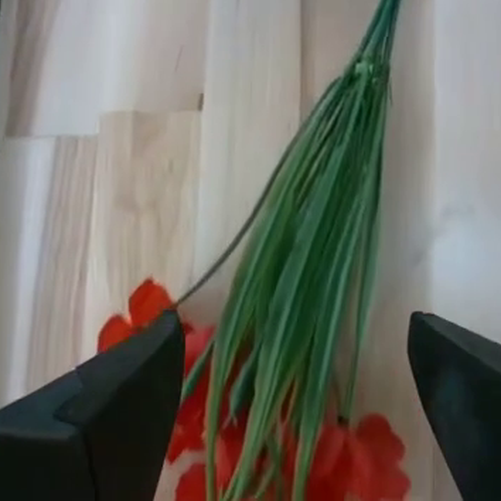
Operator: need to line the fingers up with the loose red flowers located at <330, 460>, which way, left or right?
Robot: right
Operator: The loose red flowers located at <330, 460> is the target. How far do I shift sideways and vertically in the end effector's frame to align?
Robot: right: 0.011m, then down: 0.049m
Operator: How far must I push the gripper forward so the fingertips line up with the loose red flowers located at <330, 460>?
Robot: 0.009m
